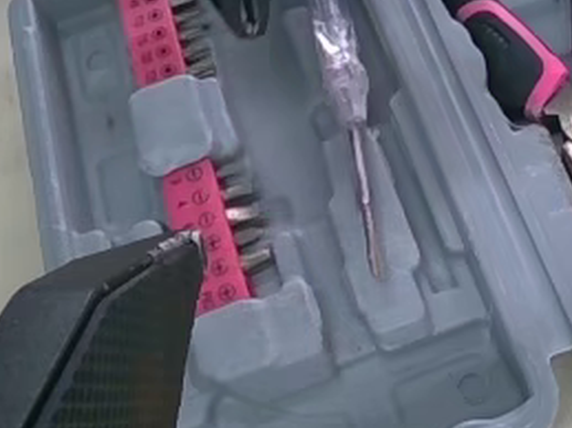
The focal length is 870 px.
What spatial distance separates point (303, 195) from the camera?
0.807 ft

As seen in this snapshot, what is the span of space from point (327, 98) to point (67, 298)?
7.36 inches

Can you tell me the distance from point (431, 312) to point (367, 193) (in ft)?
0.123

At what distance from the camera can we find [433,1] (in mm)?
256

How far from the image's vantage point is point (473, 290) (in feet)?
0.725

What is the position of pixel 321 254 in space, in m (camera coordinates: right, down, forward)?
(0.010, 0.011, 0.236)

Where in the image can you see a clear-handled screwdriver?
[345, 67]

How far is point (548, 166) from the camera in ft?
0.746

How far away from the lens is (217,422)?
0.741 ft

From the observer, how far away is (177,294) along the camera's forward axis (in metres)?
0.097

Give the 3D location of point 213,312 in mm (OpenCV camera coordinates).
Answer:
(-18, 25, 231)

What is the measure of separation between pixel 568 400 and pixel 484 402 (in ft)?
0.071

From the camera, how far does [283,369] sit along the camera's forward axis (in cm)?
22.2

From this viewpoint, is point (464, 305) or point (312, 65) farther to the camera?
point (312, 65)

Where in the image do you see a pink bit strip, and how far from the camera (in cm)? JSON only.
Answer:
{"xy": [199, 208], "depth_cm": 24.6}

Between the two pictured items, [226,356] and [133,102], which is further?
[133,102]

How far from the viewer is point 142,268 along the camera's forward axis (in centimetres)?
8.7

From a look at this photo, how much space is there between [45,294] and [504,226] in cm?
16.2

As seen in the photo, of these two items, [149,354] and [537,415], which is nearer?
[149,354]
